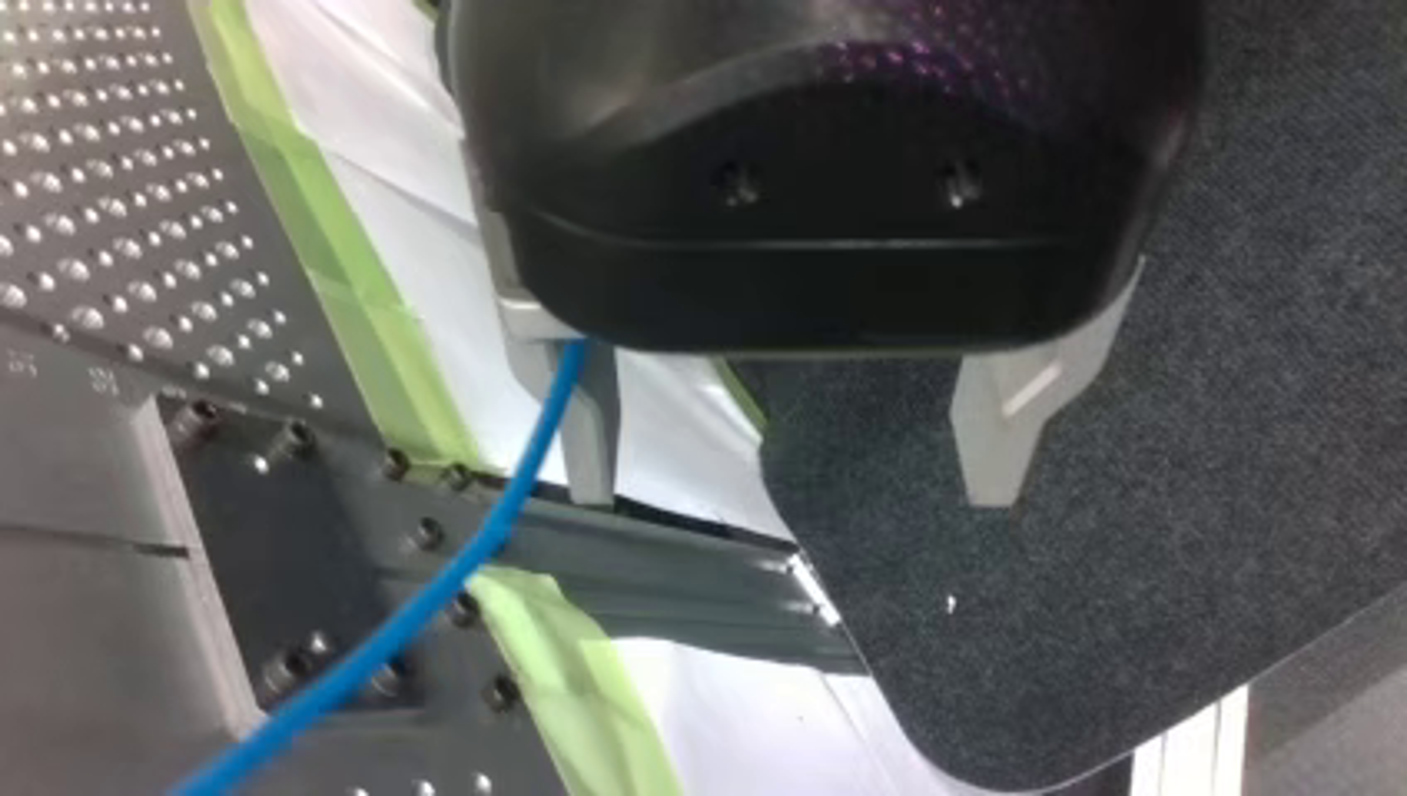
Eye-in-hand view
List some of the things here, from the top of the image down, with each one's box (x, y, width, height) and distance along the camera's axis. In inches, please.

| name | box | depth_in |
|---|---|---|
| dark gray fabric mat | [740, 0, 667, 789] | 20.7 |
| perforated metal plate | [0, 0, 372, 431] | 12.7 |
| white paper sheet | [617, 640, 349, 156] | 15.0 |

